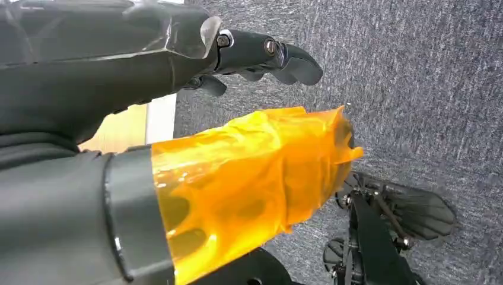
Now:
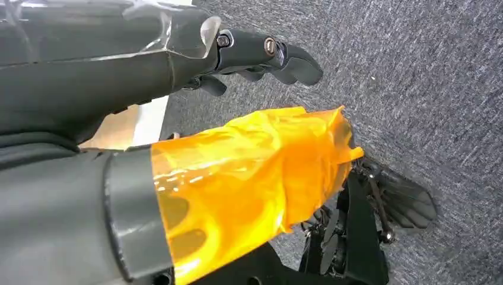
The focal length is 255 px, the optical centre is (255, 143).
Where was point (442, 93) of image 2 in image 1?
[413, 99]
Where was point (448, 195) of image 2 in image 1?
[458, 193]
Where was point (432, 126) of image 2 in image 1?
[416, 131]
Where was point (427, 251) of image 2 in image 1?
[464, 260]
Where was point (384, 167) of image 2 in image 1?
[387, 182]
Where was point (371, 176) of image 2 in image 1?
[376, 193]
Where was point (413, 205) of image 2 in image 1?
[428, 212]
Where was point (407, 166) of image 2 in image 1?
[408, 175]
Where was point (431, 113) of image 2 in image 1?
[410, 119]
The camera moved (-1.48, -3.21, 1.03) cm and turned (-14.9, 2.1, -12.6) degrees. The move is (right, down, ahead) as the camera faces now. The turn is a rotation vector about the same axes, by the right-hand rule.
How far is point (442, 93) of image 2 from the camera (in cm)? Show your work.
Match in image 1: (413, 99)
Lens distortion: small
Without the rotation = (413, 99) rotated by (14.9, -2.1, 12.6) degrees = (423, 66)
Shift in y = 66 - 93 = -27 px
Pixels from centre = 66 - 143 = -77 px
Depth = (focal length · move down - pixels from centre · move ahead) / shift = (255 · (-3.21) - (-77) · 1.03) / (-27) = (-818.55 - (-79.31)) / (-27) = -739.24 / (-27) = 27.4 cm
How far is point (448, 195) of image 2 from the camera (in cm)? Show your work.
Match in image 1: (458, 193)
Lens distortion: small
Without the rotation = (458, 193) rotated by (14.9, -2.1, 12.6) degrees = (429, 165)
Shift in y = 165 - 195 = -30 px
Pixels from centre = 165 - 143 = 22 px
Depth = (focal length · move down - pixels from centre · move ahead) / shift = (255 · (-3.21) - 22 · 1.03) / (-30) = (-818.55 - 22.66) / (-30) = -841.21 / (-30) = 28.0 cm
